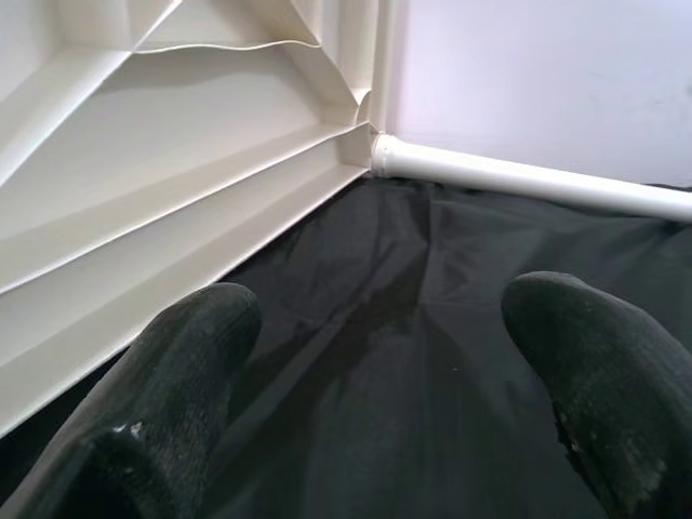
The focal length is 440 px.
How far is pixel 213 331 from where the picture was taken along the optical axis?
77mm

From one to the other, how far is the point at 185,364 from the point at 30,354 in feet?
0.520

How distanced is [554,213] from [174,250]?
342mm

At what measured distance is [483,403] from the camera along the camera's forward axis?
6.81 inches

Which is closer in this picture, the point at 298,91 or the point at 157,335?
the point at 157,335

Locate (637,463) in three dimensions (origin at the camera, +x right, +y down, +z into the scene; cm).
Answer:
(4.2, 3.0, 6.2)

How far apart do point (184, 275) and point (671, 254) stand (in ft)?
1.172

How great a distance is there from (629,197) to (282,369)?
40.5 cm

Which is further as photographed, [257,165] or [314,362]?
[257,165]

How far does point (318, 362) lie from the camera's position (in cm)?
18.9

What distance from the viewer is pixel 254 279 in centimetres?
25.2

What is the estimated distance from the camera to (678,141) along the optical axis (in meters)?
0.514

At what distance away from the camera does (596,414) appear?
2.73 inches

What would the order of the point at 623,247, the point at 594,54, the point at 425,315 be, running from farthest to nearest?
the point at 594,54 → the point at 623,247 → the point at 425,315

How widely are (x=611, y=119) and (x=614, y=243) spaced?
0.250 meters

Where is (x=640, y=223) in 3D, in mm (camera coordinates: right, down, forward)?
(276, -28, 405)

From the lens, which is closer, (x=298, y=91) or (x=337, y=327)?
(x=337, y=327)

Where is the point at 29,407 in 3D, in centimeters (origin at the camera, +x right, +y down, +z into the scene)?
(-11.5, 5.6, 15.9)

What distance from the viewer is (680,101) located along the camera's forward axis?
500mm

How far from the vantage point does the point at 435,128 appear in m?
0.551

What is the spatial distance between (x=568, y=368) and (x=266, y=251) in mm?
229

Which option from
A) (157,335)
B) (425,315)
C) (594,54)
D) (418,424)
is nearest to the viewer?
(157,335)

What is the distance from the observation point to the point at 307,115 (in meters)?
0.398
